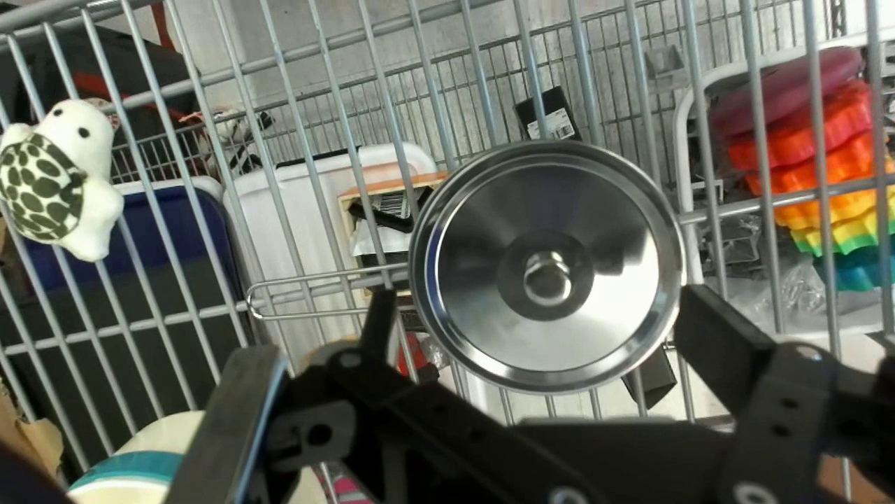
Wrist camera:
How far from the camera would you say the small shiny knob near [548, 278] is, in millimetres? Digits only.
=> 208
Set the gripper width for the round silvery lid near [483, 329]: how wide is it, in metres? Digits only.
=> 0.110
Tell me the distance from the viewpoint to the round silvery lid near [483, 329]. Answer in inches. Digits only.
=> 8.6
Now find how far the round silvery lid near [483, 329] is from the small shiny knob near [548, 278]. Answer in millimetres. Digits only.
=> 36
